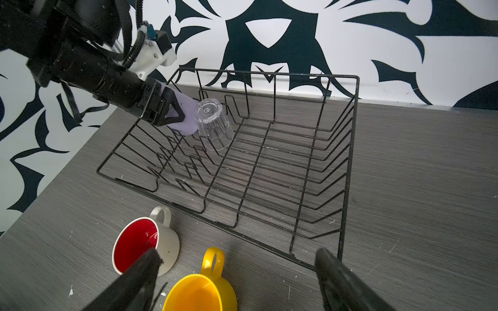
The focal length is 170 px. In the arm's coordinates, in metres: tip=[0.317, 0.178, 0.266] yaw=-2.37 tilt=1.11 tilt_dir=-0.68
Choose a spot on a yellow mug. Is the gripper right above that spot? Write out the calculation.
Yellow mug: pixel (203, 292)
Spot straight below the gripper: (271, 280)
Gap right in the picture ≈ -0.115 m
Gap up in the picture ≈ -0.014 m
Picture right, in the arm's axes = (cos(yaw), sin(yaw)) = (cos(-2.37), sin(-2.37)) = (-0.717, -0.697)
Picture up, in the arm's axes = (-sin(yaw), cos(yaw)) = (0.697, -0.717)
Move = gap right * picture right + gap up * picture up = -0.115 * (-0.717, -0.697) + (-0.014) * (0.697, -0.717) = (0.073, 0.090) m
Goal = tip + move = (0.317, 0.178) + (0.073, 0.090) = (0.390, 0.268) m
Length of the move = sqrt(0.073^2 + 0.090^2) = 0.116 m
Lined up (within 0.02 m)? 0.116 >= 0.02, so no
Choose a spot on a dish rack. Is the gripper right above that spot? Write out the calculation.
Dish rack: pixel (267, 189)
Spot straight below the gripper: (271, 280)
Gap right in the picture ≈ 0.009 m, after correcting for the viewing angle (in raw pixels, the point is left of the landing spot)
Gap up in the picture ≈ 0.154 m
Picture right, in the arm's axes = (cos(yaw), sin(yaw)) = (cos(-2.37), sin(-2.37)) = (-0.717, -0.697)
Picture up, in the arm's axes = (-sin(yaw), cos(yaw)) = (0.697, -0.717)
Move = gap right * picture right + gap up * picture up = 0.009 * (-0.717, -0.697) + 0.154 * (0.697, -0.717) = (0.101, -0.117) m
Goal = tip + move = (0.317, 0.178) + (0.101, -0.117) = (0.418, 0.061) m
Length of the move = sqrt(0.101^2 + (-0.117)^2) = 0.155 m
Lined up (within 0.02 m)? 0.155 >= 0.02, so no
